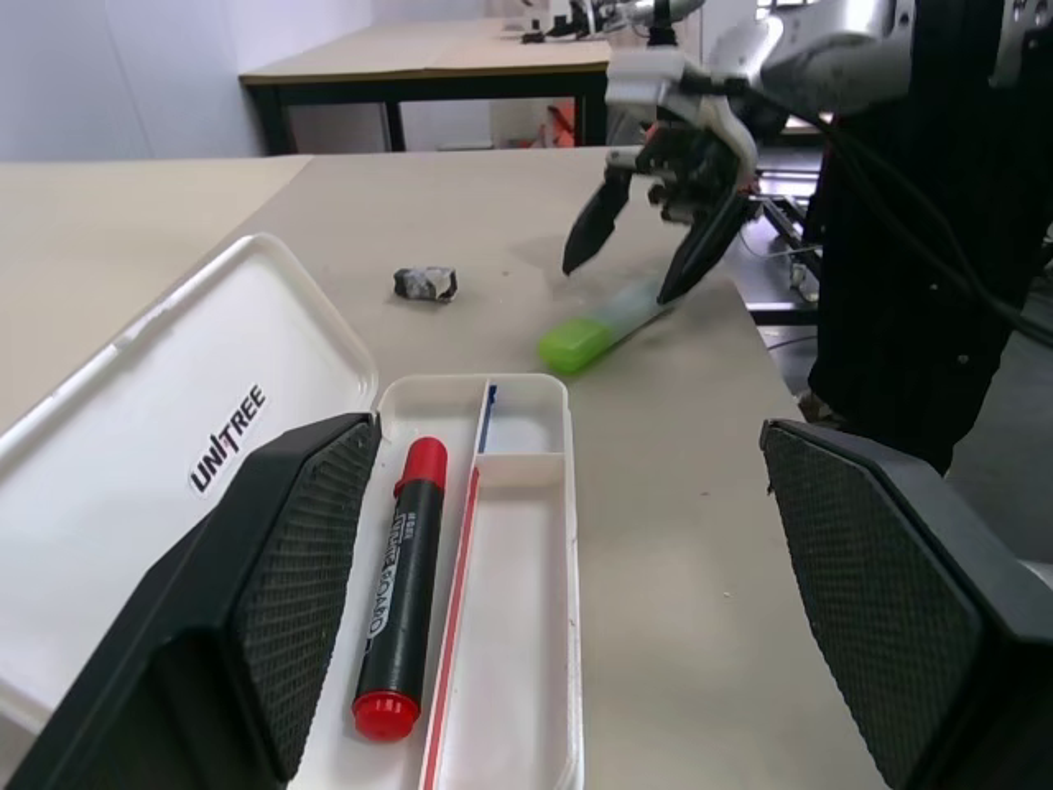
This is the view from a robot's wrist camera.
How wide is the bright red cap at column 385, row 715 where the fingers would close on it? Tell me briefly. It measures about 1.7 centimeters.
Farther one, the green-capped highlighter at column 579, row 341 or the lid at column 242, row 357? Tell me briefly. My answer is the green-capped highlighter.
